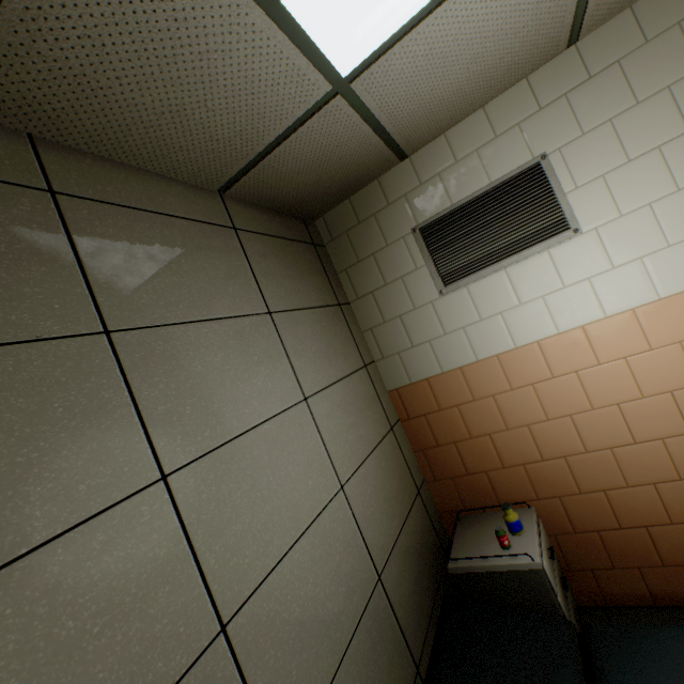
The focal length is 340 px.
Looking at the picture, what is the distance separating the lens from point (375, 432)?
226cm

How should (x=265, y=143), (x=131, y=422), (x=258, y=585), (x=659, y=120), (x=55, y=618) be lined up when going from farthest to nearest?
(x=659, y=120)
(x=265, y=143)
(x=258, y=585)
(x=131, y=422)
(x=55, y=618)

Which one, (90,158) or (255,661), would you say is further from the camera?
(90,158)

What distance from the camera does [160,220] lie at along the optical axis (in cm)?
142

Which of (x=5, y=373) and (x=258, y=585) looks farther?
(x=258, y=585)

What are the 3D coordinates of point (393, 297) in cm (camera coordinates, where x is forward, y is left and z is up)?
(251, -38, 33)

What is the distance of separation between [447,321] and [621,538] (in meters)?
1.70

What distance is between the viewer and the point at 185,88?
3.84ft

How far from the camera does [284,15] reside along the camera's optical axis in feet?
3.56

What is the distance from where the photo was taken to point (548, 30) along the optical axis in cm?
164

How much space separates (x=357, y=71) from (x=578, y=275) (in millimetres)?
1620

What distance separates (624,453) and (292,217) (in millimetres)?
2575

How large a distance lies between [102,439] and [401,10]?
1724 mm

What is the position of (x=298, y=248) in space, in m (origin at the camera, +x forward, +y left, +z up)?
(2.32, 0.29, 0.63)

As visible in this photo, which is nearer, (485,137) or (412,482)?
(485,137)

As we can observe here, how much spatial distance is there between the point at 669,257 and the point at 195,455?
248cm

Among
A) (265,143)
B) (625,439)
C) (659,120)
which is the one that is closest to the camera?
(265,143)

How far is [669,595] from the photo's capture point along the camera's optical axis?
2041 millimetres

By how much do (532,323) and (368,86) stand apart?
161cm

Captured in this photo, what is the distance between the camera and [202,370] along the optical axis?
51.8 inches

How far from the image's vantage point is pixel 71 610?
0.78 meters

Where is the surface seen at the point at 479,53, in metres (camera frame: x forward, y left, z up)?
(1.60, -0.64, 1.35)

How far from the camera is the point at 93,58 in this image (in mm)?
971
